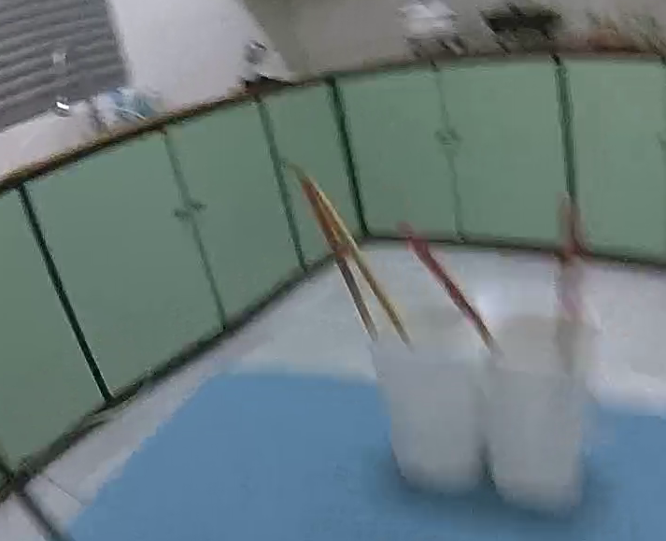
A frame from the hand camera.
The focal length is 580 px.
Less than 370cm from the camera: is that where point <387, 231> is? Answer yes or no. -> Yes
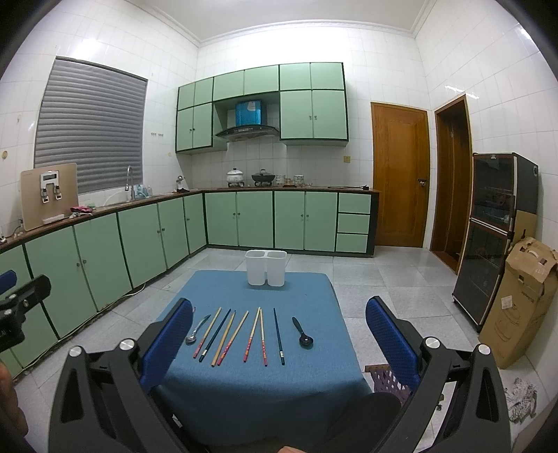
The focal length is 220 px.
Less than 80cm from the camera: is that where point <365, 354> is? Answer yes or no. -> No
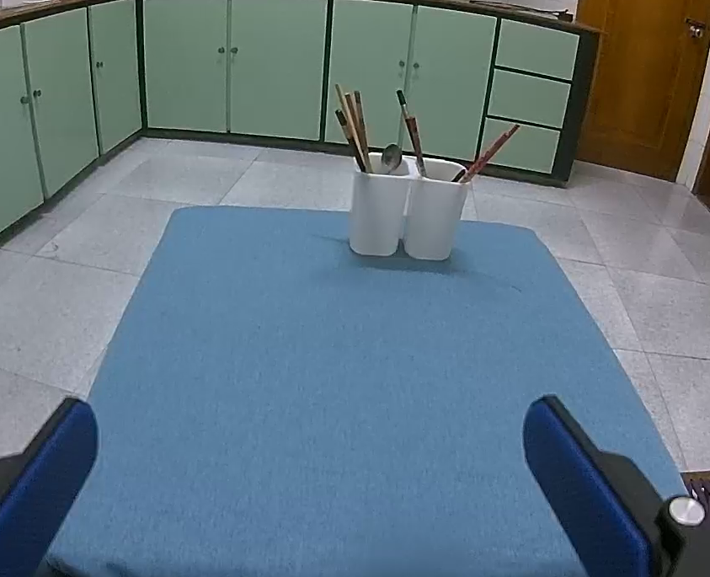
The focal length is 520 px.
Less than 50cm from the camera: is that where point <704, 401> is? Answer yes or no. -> No
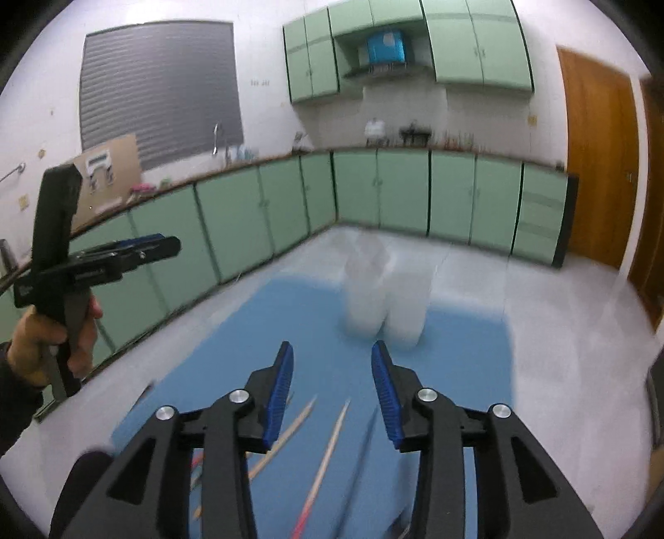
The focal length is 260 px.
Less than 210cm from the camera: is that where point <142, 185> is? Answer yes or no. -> Yes
